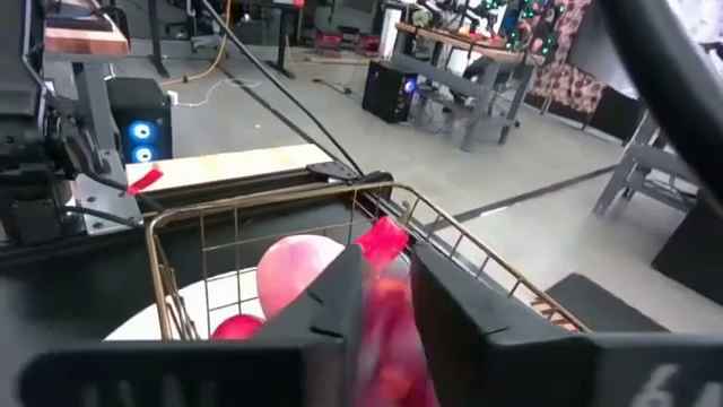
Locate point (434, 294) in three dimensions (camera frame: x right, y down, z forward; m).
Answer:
(0.016, 0.020, 0.080)

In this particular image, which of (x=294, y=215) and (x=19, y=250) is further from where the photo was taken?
(x=294, y=215)

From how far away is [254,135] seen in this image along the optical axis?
101.91 inches

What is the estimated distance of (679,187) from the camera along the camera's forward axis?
2372 mm

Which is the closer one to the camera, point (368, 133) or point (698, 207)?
point (698, 207)

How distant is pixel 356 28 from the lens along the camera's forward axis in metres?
4.868

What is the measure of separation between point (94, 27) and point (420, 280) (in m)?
1.315

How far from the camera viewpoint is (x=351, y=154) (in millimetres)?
2640

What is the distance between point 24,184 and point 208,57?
4.190 metres

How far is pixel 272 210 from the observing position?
471 millimetres

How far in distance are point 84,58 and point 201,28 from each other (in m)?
3.346

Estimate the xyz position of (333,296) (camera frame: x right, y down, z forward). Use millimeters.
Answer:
(-5, 19, 72)

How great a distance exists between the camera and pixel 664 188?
7.928ft

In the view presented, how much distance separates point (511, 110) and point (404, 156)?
1.218 m

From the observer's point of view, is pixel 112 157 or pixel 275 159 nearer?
pixel 112 157

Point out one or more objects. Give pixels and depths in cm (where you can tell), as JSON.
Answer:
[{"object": "pink peach", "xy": [296, 270], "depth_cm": 24.0}, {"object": "chili", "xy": [384, 240]}]

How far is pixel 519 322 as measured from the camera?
6.2cm

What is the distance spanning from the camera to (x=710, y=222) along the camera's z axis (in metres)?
1.792
